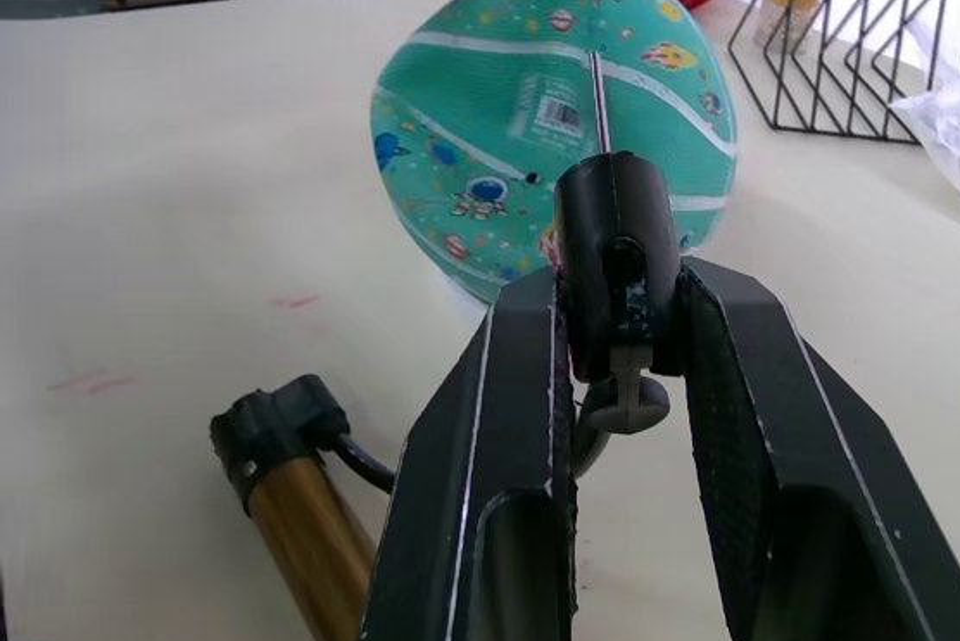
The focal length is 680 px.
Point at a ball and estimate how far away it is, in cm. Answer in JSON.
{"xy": [518, 161], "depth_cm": 30.0}
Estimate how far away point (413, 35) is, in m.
0.332
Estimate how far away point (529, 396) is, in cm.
6.8
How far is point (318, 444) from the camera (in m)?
0.259
